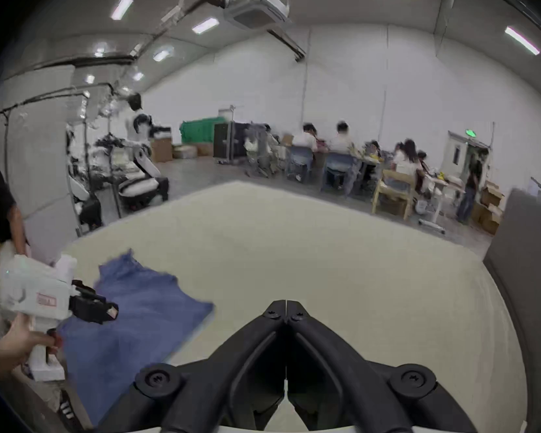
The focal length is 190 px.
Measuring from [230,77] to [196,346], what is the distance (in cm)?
887.0

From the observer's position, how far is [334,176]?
343.9 centimetres

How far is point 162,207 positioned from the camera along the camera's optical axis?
1.012 m

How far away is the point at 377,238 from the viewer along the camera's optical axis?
31.55 inches

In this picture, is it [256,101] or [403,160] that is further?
[256,101]

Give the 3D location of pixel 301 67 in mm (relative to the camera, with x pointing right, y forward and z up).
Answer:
(909, 4915, 5009)

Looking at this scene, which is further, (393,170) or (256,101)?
(256,101)

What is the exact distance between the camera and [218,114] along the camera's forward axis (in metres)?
7.446

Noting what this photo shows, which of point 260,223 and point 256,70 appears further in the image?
point 256,70

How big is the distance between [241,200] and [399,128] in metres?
5.327

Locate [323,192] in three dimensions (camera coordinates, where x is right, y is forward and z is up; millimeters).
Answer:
(956, 3287, 451)

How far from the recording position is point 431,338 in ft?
0.970

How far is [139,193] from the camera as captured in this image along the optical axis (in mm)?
1967

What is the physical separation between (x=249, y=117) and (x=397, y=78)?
5341 mm

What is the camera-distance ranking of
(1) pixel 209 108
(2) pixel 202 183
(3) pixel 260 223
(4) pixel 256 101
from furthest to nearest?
(1) pixel 209 108 > (4) pixel 256 101 > (2) pixel 202 183 > (3) pixel 260 223

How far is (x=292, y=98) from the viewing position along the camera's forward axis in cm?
549.5

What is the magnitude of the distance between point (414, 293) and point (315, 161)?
3421 mm

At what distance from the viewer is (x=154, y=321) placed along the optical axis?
0.357 m

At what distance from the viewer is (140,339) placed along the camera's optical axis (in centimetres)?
30.2

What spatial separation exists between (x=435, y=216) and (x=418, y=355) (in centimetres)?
279.7

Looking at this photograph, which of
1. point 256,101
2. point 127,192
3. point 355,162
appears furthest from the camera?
point 256,101

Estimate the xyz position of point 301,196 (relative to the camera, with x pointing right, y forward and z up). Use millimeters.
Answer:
(222, 1319, 143)

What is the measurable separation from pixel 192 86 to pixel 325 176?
8.001 m
